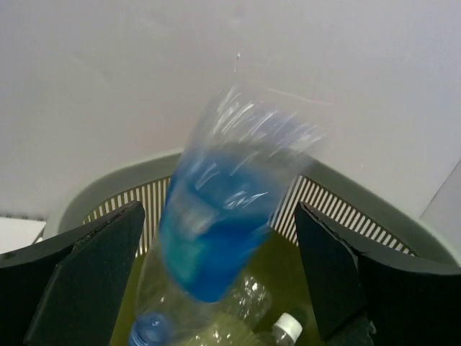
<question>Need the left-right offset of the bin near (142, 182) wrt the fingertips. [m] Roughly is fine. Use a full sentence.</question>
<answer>The lateral offset of the bin near (142, 182) from the gripper fingertips is 0.07 metres left.</answer>
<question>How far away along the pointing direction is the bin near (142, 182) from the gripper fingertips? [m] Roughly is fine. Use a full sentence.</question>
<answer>The remaining forward travel before the fingers are even with the bin near (142, 182) is 0.07 metres.</answer>
